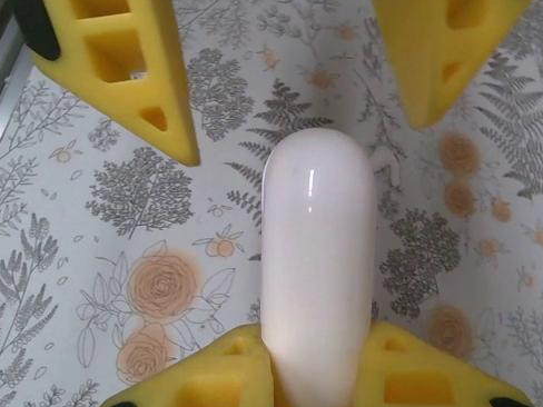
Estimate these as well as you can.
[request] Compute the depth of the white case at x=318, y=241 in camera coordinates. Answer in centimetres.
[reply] 7.4
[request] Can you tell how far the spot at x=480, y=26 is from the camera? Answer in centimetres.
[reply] 9.4
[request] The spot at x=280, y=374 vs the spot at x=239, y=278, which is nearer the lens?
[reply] spot at x=280, y=374
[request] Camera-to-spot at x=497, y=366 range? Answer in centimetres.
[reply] 29.9
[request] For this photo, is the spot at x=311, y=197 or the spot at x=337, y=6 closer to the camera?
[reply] spot at x=311, y=197
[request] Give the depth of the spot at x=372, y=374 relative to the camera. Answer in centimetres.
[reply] 7.1
